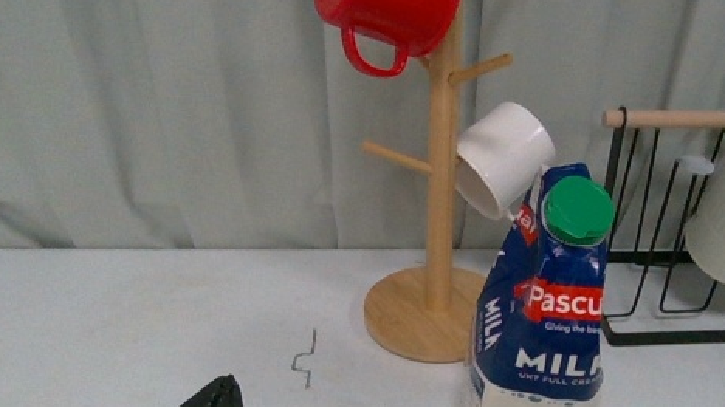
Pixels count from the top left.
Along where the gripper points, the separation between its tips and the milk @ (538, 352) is 14.9 cm.
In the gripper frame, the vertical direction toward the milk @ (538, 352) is down.
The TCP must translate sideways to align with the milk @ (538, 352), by 4.3 cm right.
